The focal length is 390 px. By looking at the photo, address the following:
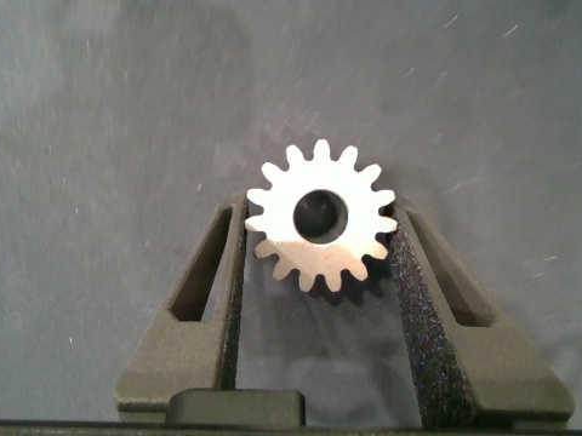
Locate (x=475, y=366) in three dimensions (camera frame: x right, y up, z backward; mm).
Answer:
(33, -26, -70)

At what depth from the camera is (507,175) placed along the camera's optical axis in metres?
0.143

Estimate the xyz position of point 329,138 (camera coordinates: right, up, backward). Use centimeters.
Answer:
(1.3, 2.8, -14.0)

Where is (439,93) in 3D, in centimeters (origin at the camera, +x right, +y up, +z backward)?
(5.3, 4.4, -14.0)

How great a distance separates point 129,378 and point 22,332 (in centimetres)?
10.5

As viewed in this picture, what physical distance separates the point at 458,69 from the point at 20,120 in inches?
6.18

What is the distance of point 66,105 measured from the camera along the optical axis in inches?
5.38

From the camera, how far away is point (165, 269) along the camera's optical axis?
5.56 inches

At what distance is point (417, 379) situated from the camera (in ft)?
0.309

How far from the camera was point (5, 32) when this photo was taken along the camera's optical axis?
13.5 cm

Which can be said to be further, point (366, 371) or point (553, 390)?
point (366, 371)

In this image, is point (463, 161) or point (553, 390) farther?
point (463, 161)

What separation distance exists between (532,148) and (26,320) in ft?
0.638

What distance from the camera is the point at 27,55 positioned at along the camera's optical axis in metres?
0.135

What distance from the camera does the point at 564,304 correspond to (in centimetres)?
14.6

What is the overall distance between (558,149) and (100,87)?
6.50 inches

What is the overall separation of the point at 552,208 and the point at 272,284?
10.5cm

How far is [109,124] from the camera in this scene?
13.8 cm

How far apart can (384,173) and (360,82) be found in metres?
0.033

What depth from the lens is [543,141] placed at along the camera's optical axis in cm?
14.2

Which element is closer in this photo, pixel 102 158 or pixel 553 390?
pixel 553 390
